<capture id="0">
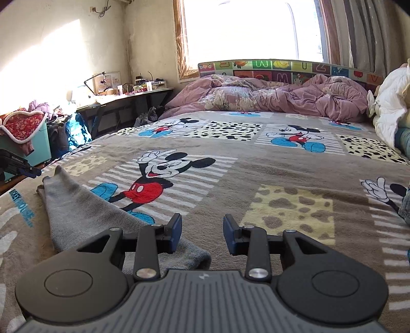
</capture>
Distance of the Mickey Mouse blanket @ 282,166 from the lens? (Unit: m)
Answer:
Looking through the camera, the Mickey Mouse blanket @ 282,166 is about 0.409 metres away.
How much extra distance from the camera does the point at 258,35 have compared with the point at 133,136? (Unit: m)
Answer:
Along the optical axis, the point at 258,35 is offset behind the point at 133,136 by 0.448 metres.
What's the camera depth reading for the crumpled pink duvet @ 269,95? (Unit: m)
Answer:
The depth of the crumpled pink duvet @ 269,95 is 1.188 metres.
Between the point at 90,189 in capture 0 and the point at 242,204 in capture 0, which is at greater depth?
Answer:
Comparing the point at 242,204 in capture 0 and the point at 90,189 in capture 0, the more distant object is the point at 90,189 in capture 0.
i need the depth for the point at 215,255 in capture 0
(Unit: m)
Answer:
Seen from the camera, the point at 215,255 in capture 0 lies at a depth of 0.214 metres.
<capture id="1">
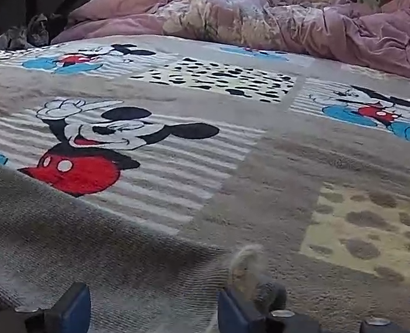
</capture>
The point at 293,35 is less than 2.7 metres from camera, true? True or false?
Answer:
true
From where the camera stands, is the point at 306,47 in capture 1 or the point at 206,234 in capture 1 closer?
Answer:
Of the two, the point at 306,47 in capture 1 and the point at 206,234 in capture 1, the one nearest the camera is the point at 206,234 in capture 1.
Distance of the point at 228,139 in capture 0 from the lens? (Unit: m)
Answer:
The distance from the camera to the point at 228,139 in capture 0 is 0.641 metres.
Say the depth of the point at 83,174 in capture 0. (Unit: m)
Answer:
The distance between the lens and the point at 83,174 in capture 0 is 0.474 metres.
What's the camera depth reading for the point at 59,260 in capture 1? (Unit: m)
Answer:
Relative to the camera, the point at 59,260 in capture 1 sits at a depth of 0.182 metres.
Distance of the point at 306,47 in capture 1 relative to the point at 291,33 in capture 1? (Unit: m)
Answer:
The point at 291,33 in capture 1 and the point at 306,47 in capture 1 are 0.068 metres apart.
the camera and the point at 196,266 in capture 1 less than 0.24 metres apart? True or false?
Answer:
true
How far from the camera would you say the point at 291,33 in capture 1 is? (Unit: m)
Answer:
The camera sees the point at 291,33 in capture 1 at a depth of 1.311 metres.
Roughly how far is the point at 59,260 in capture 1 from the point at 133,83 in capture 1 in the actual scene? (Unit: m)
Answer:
distance from the point at 59,260 in capture 1 to the point at 133,83 in capture 1 is roughly 0.567 metres
